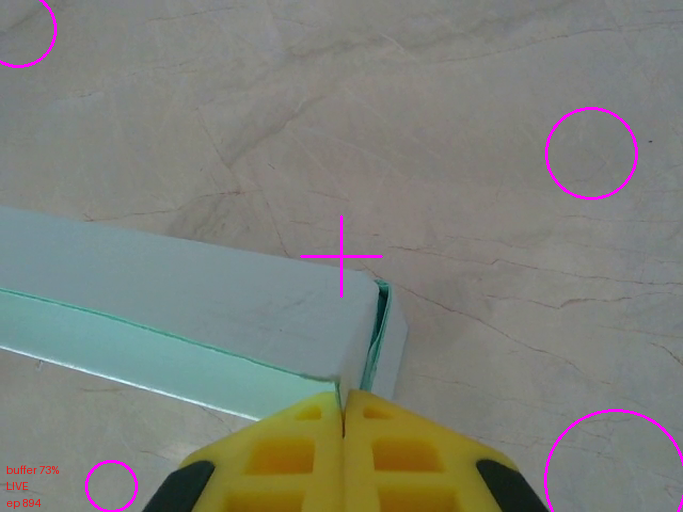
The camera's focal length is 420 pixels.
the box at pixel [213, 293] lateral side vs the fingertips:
left
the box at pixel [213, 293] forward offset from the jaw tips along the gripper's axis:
2.1cm
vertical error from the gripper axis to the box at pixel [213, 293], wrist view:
1.9cm up
